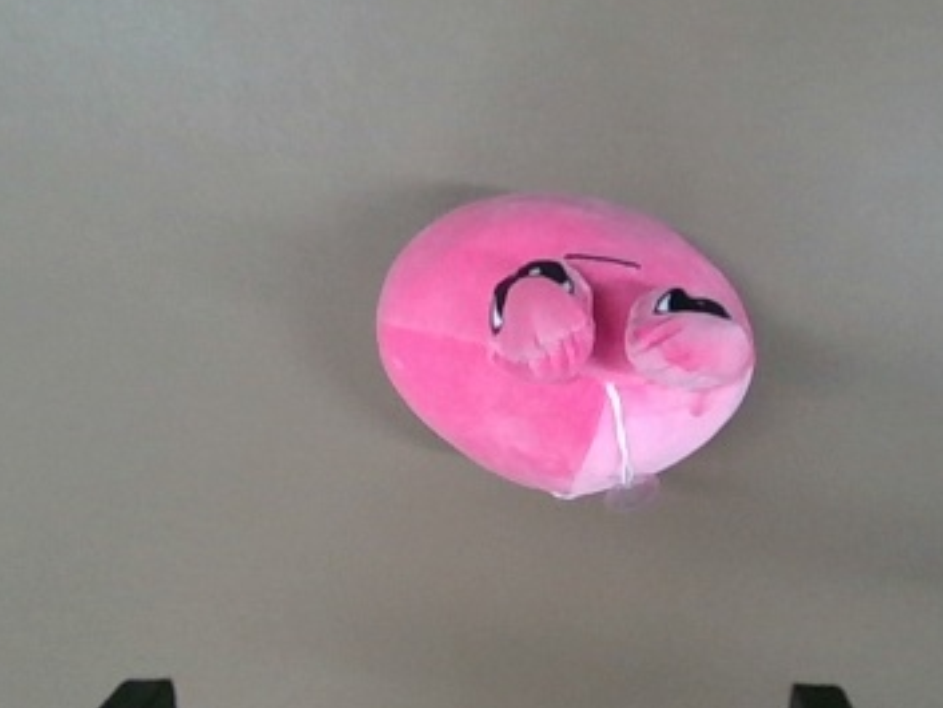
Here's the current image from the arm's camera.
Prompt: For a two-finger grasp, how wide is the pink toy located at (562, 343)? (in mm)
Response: 169 millimetres

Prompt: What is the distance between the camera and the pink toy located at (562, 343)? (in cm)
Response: 41 centimetres

